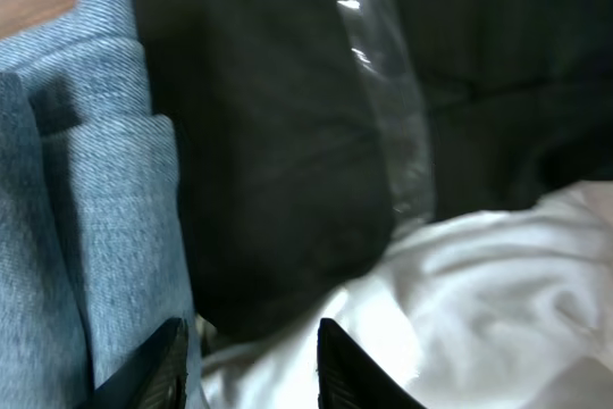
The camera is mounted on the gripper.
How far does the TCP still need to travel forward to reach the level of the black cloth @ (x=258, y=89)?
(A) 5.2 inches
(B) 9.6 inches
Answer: A
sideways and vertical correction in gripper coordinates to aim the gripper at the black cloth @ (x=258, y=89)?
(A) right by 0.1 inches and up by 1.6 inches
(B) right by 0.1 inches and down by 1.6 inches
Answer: A
